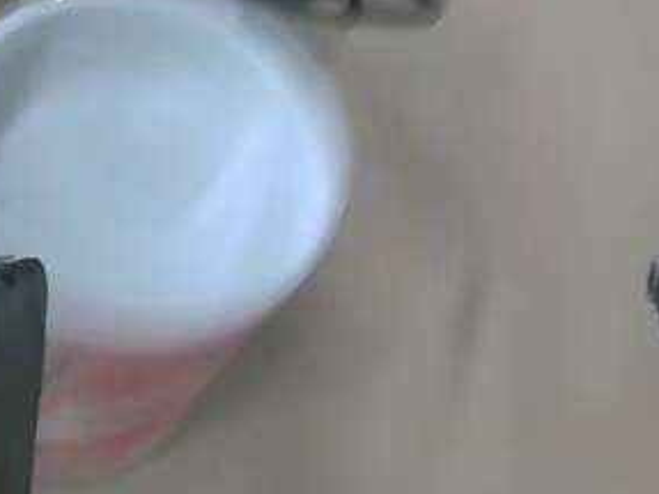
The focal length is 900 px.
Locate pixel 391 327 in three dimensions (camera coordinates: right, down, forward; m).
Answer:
(0.020, 0.027, 0.305)

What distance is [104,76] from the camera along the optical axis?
14.7 cm

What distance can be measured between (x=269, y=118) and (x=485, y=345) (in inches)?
7.20

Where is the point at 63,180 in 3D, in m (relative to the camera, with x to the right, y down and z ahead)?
(-0.041, -0.010, 0.138)

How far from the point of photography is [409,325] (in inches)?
12.12

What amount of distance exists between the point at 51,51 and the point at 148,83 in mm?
17

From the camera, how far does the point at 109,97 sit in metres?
0.15

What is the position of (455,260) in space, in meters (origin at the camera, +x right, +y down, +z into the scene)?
(0.044, 0.005, 0.323)

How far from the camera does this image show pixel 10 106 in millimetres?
138

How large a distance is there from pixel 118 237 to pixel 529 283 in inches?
8.72

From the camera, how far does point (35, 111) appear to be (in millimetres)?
140

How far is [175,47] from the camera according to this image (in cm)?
15.2

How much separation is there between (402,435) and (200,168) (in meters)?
0.17

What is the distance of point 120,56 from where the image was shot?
0.15 metres

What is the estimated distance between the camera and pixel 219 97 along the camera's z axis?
0.503 ft

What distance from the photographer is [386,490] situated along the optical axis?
284 mm

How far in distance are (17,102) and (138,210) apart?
0.03m
